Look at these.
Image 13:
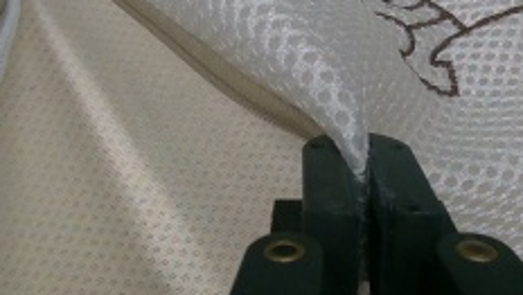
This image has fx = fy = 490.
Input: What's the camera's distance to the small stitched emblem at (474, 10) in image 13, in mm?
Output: 186 mm
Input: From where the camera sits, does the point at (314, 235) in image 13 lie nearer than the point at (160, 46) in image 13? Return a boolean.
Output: true
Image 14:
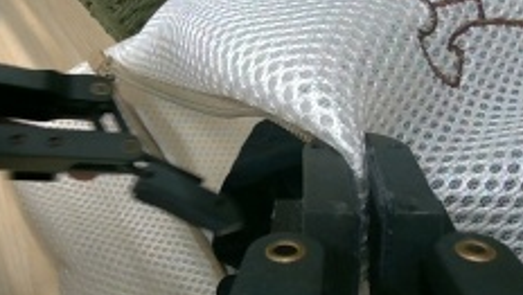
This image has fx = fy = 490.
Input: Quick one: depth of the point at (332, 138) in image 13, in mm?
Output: 106 mm
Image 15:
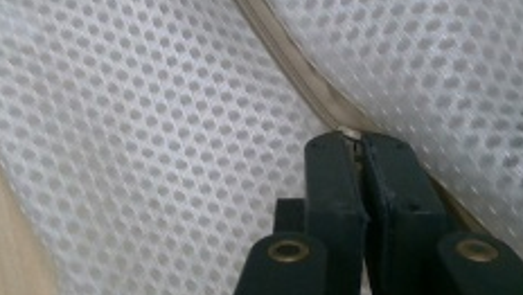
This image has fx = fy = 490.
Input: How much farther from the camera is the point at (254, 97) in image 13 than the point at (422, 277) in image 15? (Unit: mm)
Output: 89 mm
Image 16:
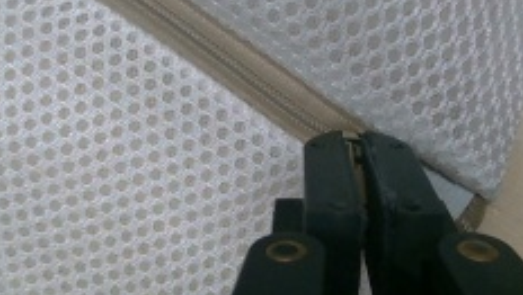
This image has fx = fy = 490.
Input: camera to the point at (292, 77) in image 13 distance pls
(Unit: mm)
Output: 115 mm
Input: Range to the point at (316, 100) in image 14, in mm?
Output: 117 mm
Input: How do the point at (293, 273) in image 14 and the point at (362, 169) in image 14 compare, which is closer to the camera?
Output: the point at (293, 273) in image 14
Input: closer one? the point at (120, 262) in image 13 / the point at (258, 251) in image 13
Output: the point at (258, 251) in image 13
